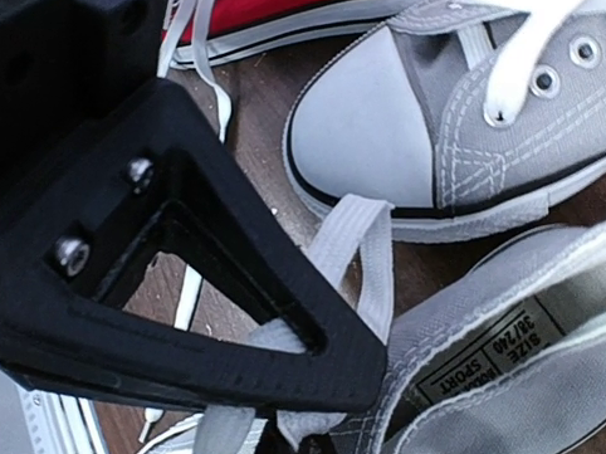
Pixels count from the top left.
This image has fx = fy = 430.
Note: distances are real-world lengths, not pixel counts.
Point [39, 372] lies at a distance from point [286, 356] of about 0.047 m.
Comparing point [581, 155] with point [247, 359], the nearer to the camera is point [247, 359].
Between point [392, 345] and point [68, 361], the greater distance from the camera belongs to point [392, 345].
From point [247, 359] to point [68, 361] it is 0.030 m.
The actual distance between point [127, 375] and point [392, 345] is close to 0.062 m.
